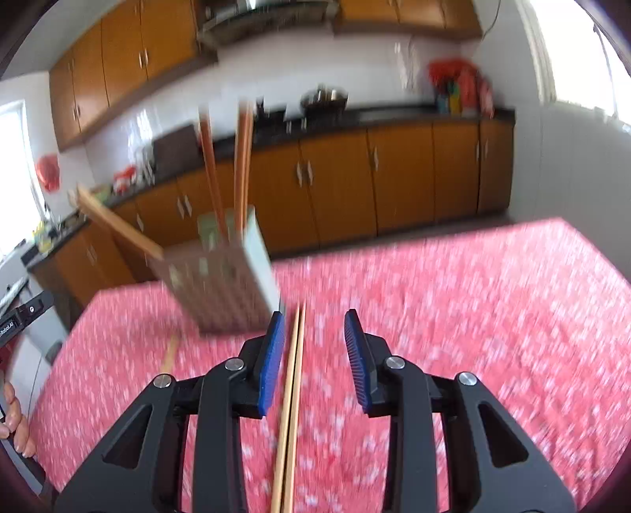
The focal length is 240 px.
**Is the surface at (496, 197) farther from the camera than the slatted brown utensil holder at (224, 284), or is it the other way around?
1: the surface at (496, 197)
2: the slatted brown utensil holder at (224, 284)**
1: the surface at (496, 197)

**Checking: how far is the surface at (283, 186) from my camera right now?
1: 36.6 cm
2: 69.7 cm
3: 132.5 cm**
3: 132.5 cm

**In terms of depth, which comes first from the camera: the surface at (163, 206) or the surface at (441, 304)?
1: the surface at (163, 206)
2: the surface at (441, 304)**
2: the surface at (441, 304)

